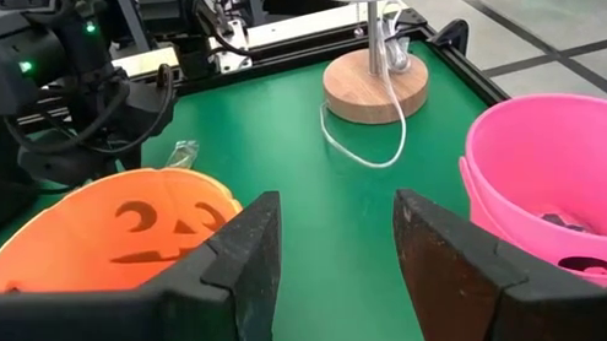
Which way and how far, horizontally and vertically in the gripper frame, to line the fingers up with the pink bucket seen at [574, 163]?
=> 229 mm to the right, 79 mm down.
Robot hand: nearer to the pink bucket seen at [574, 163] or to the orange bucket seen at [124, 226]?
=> The orange bucket.
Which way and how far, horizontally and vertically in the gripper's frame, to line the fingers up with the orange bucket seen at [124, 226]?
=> 152 mm to the left, 121 mm down.
